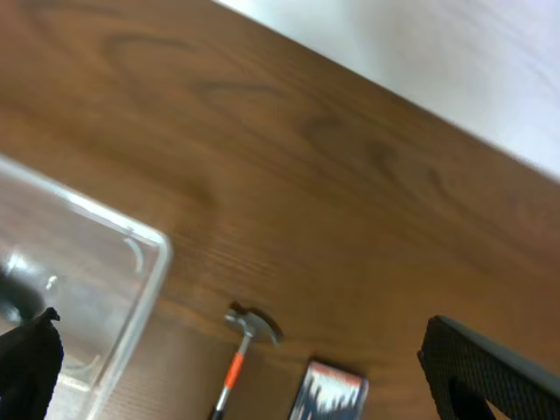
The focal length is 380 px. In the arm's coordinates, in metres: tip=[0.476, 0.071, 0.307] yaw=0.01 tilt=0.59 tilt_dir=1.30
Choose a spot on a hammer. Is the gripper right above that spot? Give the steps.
Hammer: pixel (250, 321)
Going straight down, the gripper lands at: (185, 280)
Gap right in the picture ≈ 0.070 m
Gap up in the picture ≈ -0.043 m
Picture right, in the arm's axes = (cos(yaw), sin(yaw)) = (cos(0.01), sin(0.01)) = (1.000, 0.010)
Picture up, in the arm's axes = (-sin(yaw), cos(yaw)) = (-0.010, 1.000)
Move = gap right · picture right + gap up · picture up = 0.070 · (1.000, 0.010) + (-0.043) · (-0.010, 1.000) = (0.070, -0.042) m
New position = tip + move = (0.476, 0.071) + (0.070, -0.042) = (0.546, 0.029) m
Length of the move = √(0.070² + (-0.042)²) = 0.082 m
Lined up (within 0.02 m)? 0.082 ≥ 0.02, so no
